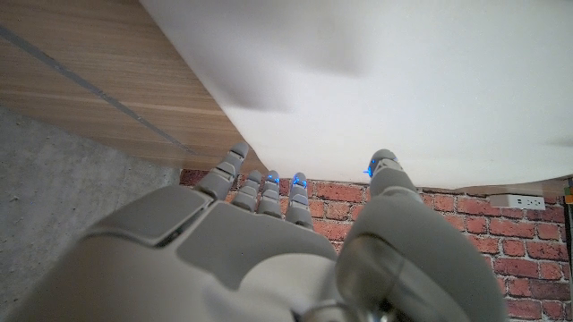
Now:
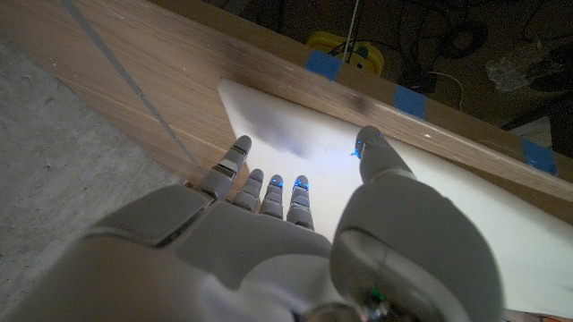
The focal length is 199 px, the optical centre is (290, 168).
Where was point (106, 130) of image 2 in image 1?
[64, 139]
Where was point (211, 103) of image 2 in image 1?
[146, 35]
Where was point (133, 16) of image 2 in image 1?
out of view
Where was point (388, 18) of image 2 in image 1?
out of view
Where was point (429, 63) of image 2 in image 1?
out of view
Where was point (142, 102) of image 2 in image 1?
[71, 80]
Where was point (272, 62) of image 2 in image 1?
out of view
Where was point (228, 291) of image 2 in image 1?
on the gripper
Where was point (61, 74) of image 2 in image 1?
out of view
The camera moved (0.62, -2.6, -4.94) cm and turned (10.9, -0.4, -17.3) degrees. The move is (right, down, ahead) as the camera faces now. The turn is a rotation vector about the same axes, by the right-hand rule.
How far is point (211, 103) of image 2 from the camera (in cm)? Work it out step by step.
Match in image 1: (146, 35)
Lens distortion: small, but non-square pixels can throw off triangulation
Depth ≈ 22.4 cm
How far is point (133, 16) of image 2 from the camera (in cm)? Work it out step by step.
Match in image 1: out of view, so can't triangulate
Depth ≈ 15.8 cm
